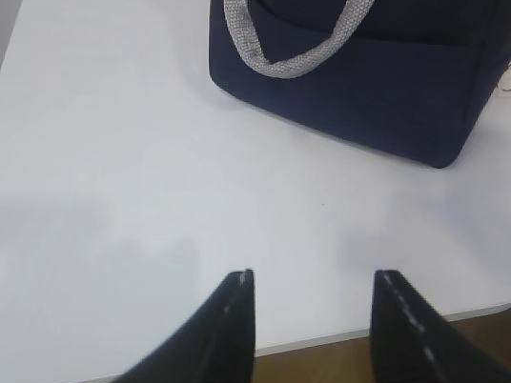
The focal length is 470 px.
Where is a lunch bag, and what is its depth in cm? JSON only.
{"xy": [382, 83], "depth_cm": 30.8}
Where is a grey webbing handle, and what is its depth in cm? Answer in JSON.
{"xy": [286, 67], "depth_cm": 28.2}
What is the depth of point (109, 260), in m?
0.309
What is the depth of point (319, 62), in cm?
28.0
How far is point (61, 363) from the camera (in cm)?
27.4
